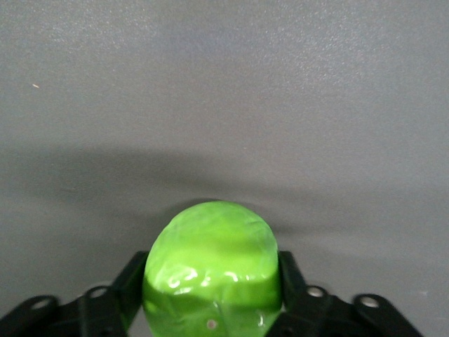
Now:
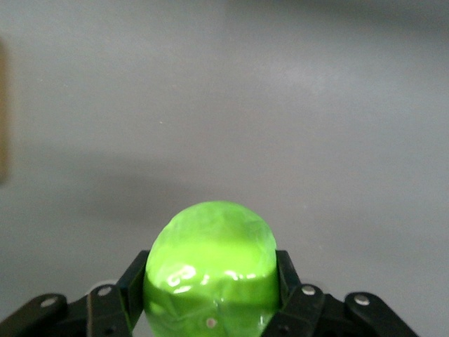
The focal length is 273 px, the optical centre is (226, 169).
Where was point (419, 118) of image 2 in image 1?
out of view
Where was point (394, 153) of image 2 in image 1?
out of view
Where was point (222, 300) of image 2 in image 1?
moved
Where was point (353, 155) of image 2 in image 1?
out of view
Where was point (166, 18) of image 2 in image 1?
out of view
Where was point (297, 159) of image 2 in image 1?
[419, 175]
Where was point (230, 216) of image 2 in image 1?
moved
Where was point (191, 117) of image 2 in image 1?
[124, 65]
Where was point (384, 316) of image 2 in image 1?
on the gripper
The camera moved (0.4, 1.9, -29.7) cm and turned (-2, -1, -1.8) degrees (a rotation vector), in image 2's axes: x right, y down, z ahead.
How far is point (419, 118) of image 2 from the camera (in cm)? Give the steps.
Match in image 1: out of view, so can't triangulate
Estimated depth ≈ 45.1 cm
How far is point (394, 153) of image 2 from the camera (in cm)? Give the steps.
Match in image 1: out of view, so can't triangulate
Estimated depth ≈ 46.5 cm
